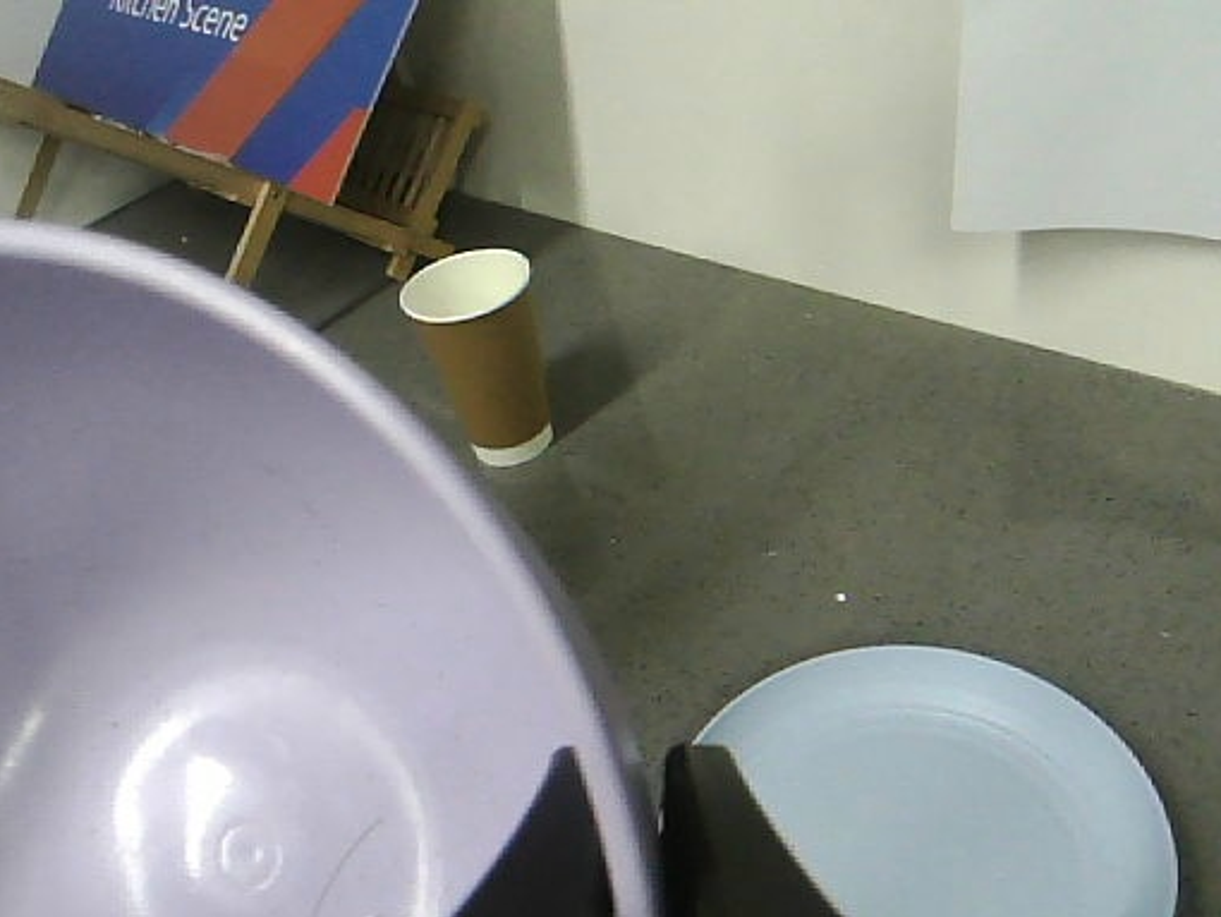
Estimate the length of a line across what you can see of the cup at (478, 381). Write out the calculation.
True span ≈ 14.4 cm
Edges: (460, 254), (491, 465)
Apparent span = √((491 - 460)² + (465 - 254)²) = 213 px
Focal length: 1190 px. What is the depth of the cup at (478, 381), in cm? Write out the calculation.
Depth = focal length · true span / apparent span = 1190 · 14.4 / 213 = 80.5 cm
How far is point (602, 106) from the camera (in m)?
0.987
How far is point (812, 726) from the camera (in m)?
0.594
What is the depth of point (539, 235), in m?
1.097
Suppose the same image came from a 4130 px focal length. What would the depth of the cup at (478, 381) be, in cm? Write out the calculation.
Depth = focal length · true span / apparent span = 4130 · 14.4 / 213 = 279.2 cm
